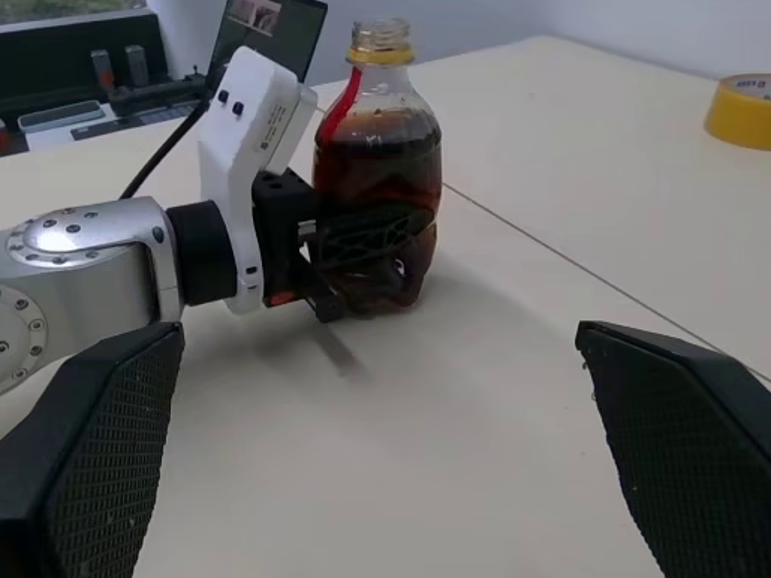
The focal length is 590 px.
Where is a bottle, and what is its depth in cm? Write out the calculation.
Position in the image: (376, 201)
Edge pixels: (313, 167), (440, 167)
Span in pixels = 440 - 313 = 127 px
True span ≈ 6.9 cm
Distance from the camera = focal length * true span / span in pixels = 590 * 6.9 / 127 = 32.1 cm
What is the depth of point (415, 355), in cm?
32.9
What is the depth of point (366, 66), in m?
0.29
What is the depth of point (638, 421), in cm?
8.5
